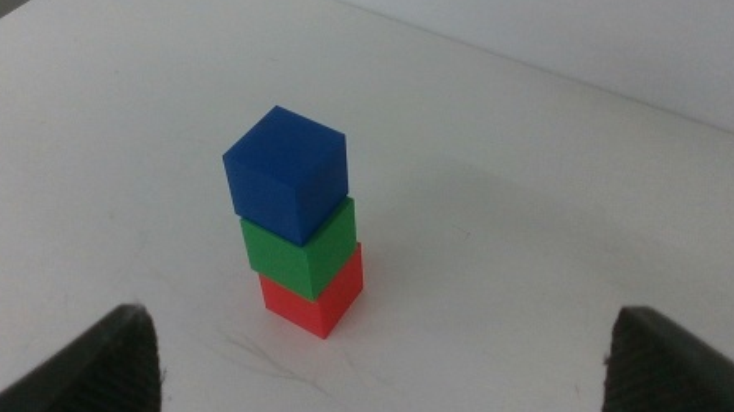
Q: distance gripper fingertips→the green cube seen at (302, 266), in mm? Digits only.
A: 324
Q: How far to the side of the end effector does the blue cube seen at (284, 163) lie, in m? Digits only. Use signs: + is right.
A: -0.041
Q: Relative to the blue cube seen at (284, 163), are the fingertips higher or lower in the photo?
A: lower
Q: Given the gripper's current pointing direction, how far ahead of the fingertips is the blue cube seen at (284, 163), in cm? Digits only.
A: 28.2
